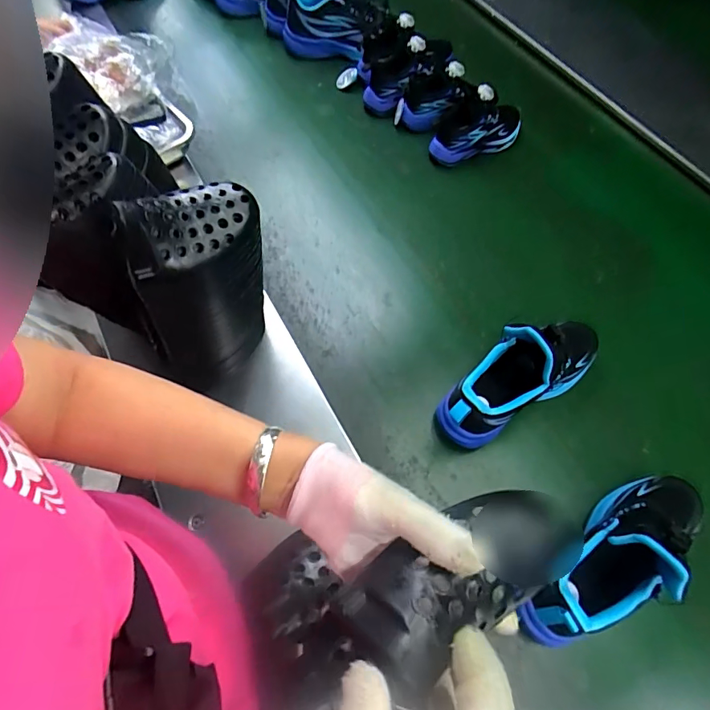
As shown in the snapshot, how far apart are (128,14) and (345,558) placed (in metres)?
1.295

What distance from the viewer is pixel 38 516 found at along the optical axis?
0.532 ft

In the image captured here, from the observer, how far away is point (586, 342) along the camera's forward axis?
0.623 meters

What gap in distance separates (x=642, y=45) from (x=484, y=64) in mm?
443

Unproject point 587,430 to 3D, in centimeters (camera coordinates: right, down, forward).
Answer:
(31.4, 10.2, 62.1)

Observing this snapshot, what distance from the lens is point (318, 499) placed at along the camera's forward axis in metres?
0.292

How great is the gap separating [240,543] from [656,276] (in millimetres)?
713

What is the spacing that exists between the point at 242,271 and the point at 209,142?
0.526 meters

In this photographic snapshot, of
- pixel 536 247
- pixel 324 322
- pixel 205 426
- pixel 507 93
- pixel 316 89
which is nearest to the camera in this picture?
pixel 205 426

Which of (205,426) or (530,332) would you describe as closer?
(205,426)

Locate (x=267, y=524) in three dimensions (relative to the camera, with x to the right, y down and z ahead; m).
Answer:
(-0.116, 0.225, 0.610)

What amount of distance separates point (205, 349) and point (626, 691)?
60.4cm

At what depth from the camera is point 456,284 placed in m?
0.748

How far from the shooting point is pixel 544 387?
532mm

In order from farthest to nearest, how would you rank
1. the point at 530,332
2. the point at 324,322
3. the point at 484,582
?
the point at 324,322
the point at 530,332
the point at 484,582

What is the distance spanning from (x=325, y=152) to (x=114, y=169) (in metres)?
0.513

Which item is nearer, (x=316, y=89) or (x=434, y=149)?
(x=434, y=149)

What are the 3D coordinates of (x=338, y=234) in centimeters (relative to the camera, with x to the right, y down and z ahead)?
(-2.8, -20.2, 77.3)

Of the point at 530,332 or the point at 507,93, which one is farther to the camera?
the point at 507,93

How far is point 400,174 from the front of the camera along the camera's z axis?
32.85 inches

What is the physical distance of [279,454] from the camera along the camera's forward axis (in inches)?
12.23

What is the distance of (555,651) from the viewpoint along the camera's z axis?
49.7 centimetres

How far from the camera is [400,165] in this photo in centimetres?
84.8
